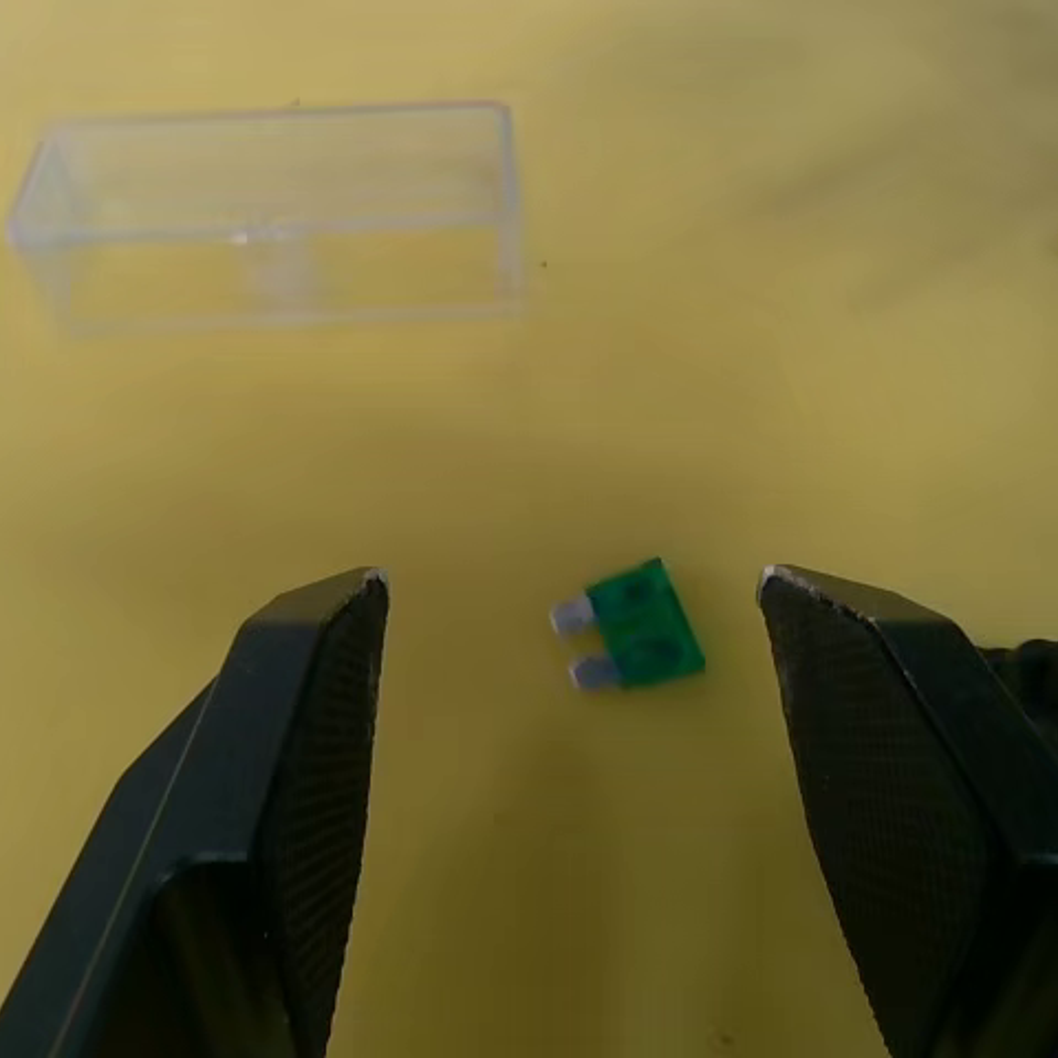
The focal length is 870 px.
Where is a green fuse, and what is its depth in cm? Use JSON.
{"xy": [633, 607], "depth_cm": 12.9}
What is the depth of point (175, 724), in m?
0.065
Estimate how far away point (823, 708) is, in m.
0.083
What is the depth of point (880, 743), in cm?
7.0
